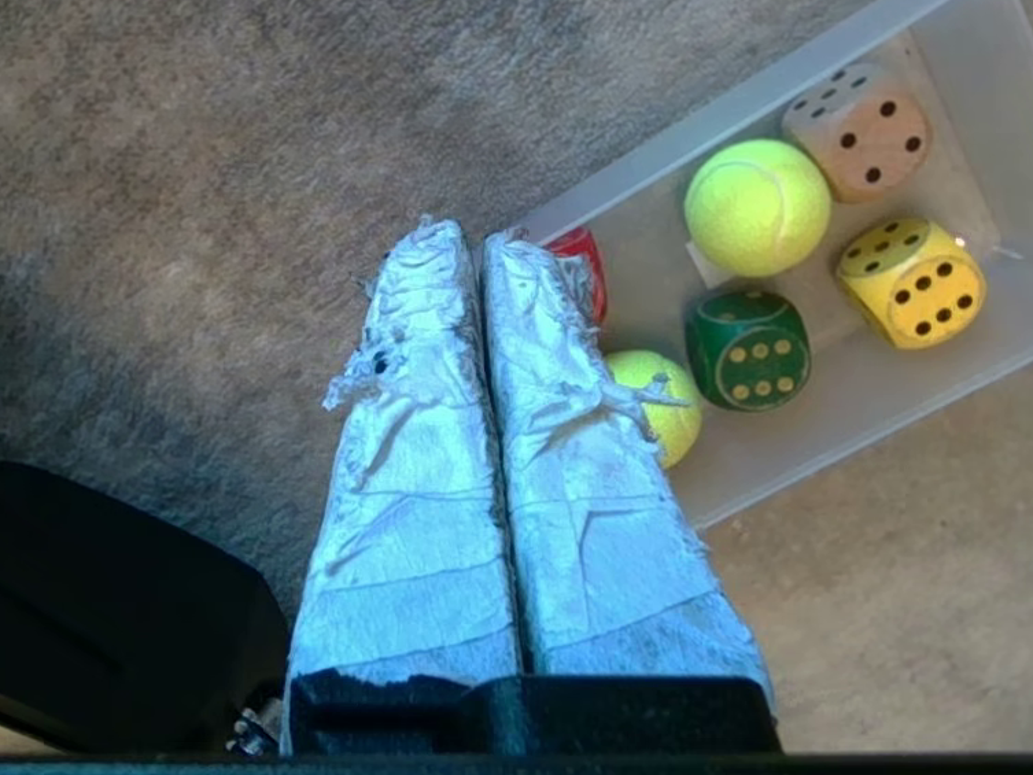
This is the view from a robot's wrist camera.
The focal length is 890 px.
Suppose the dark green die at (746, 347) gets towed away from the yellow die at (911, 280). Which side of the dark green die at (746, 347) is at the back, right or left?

Right

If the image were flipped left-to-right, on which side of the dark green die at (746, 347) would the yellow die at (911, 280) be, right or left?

Left

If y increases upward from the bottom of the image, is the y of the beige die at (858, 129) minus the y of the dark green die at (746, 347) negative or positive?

Positive

